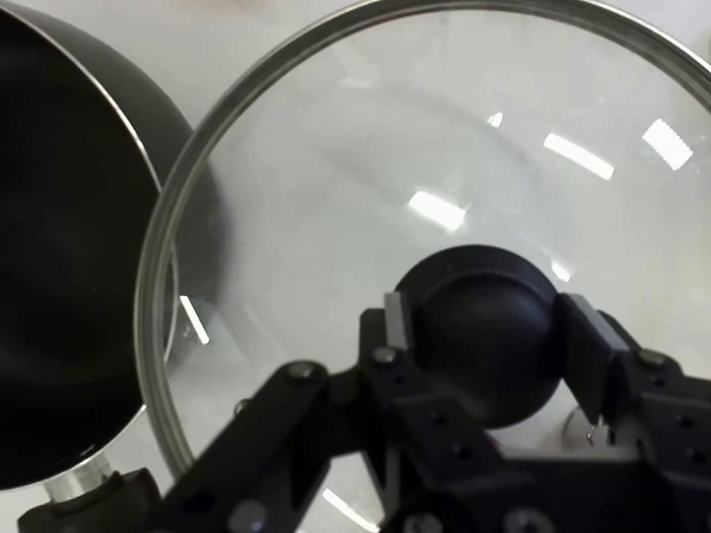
Q1. Which is closest to the camera between the point at (x=413, y=403) and the point at (x=61, y=129)?
A1. The point at (x=413, y=403)

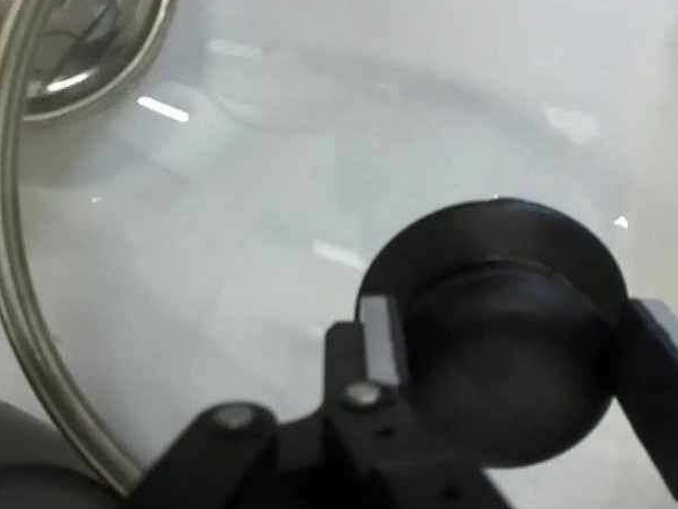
Q2. Which is closest to the camera between the point at (x=58, y=97) and the point at (x=502, y=453)?
A2. The point at (x=502, y=453)

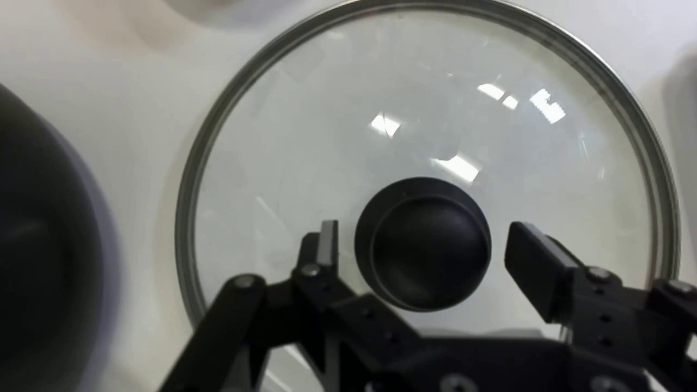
Q3. Which is closest to the camera between the point at (x=575, y=69) and the point at (x=406, y=266)?
A3. The point at (x=406, y=266)

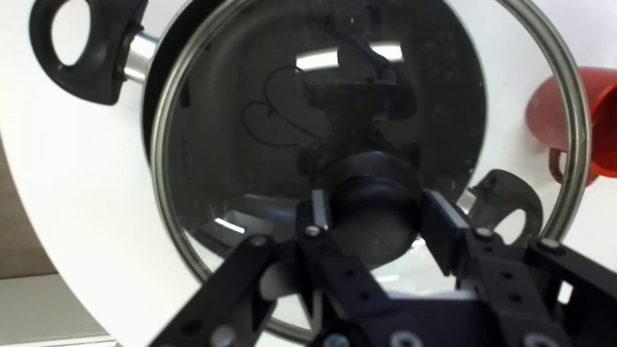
Q4. Which is closest to the camera between the point at (x=432, y=239) and the point at (x=121, y=300)?
A4. The point at (x=432, y=239)

